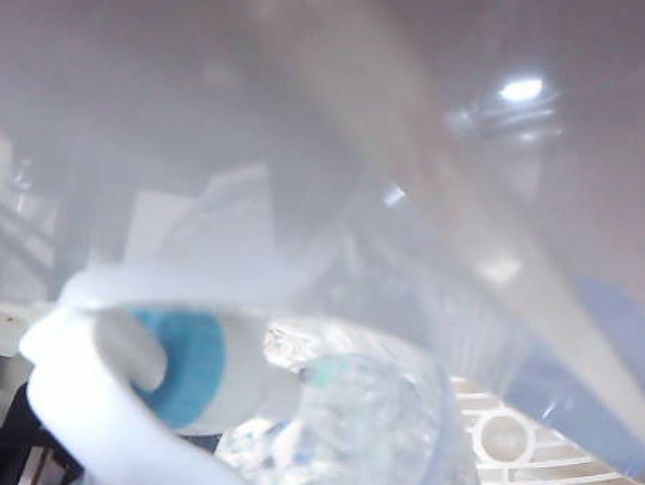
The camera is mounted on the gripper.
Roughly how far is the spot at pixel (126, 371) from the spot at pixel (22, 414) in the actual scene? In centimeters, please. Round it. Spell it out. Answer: nine centimetres
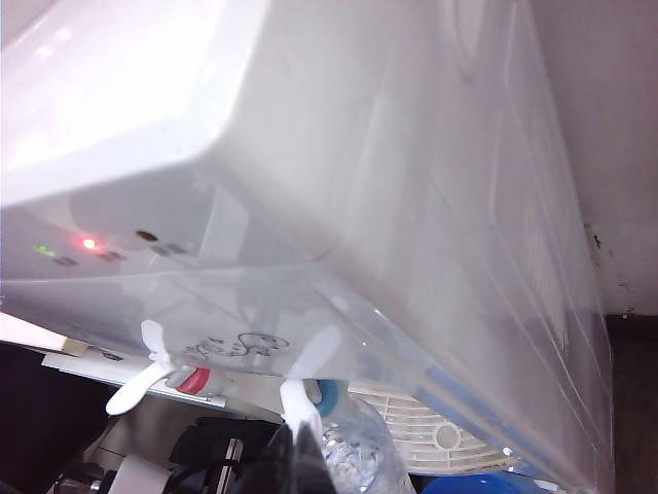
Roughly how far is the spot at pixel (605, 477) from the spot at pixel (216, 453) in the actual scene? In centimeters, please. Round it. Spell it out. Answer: fifty-seven centimetres
